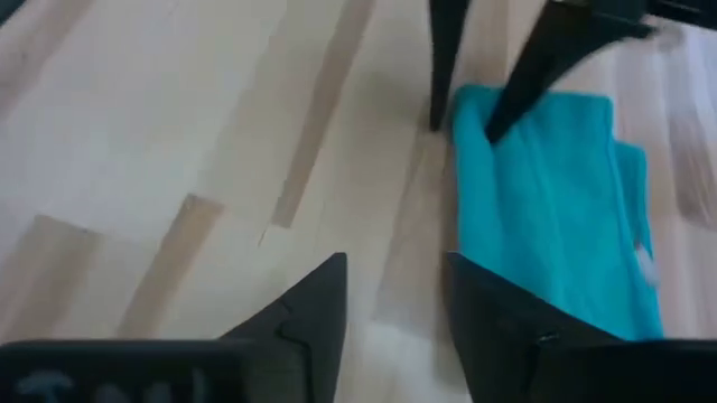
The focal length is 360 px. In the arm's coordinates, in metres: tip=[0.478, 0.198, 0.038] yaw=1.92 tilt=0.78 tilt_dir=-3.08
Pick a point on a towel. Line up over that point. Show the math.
Towel: pixel (560, 212)
Going straight down, the gripper lands at: (350, 289)
Error right in the image ≈ 0.114 m
Error up in the image ≈ 0.045 m
Image right, in the arm's axes = (cos(yaw), sin(yaw)) = (cos(1.92), sin(1.92)) = (-0.342, 0.940)
Image up, in the arm's axes = (-sin(yaw), cos(yaw)) = (-0.940, -0.342)
Move = error right · image right + error up · image up = 0.114 · (-0.342, 0.940) + 0.045 · (-0.940, -0.342) = (-0.081, 0.092) m
Goal = tip + move = (0.478, 0.198) + (-0.081, 0.092) = (0.397, 0.290) m
Length of the move = √((-0.081)² + 0.092²) = 0.123 m
Lined up before the move (within 0.02 m)? 0.123 ≥ 0.02, so no
